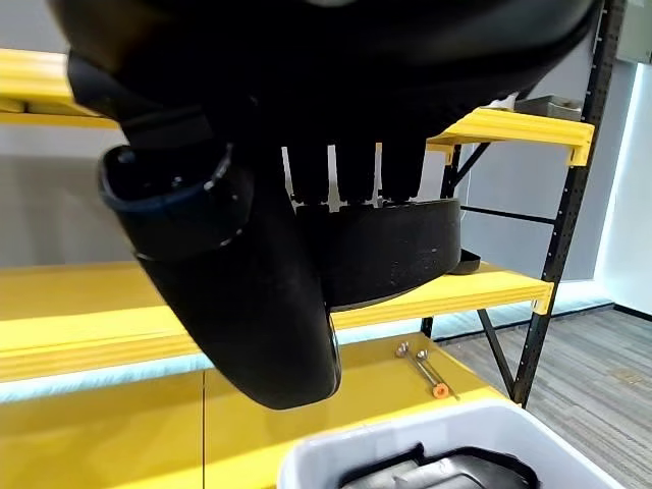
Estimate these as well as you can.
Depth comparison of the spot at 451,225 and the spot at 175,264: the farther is the spot at 451,225.
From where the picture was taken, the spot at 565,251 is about 70 cm away.
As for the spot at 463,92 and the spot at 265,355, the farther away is the spot at 265,355.
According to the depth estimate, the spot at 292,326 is 8 cm from the camera.
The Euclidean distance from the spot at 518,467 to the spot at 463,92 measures 61 cm.
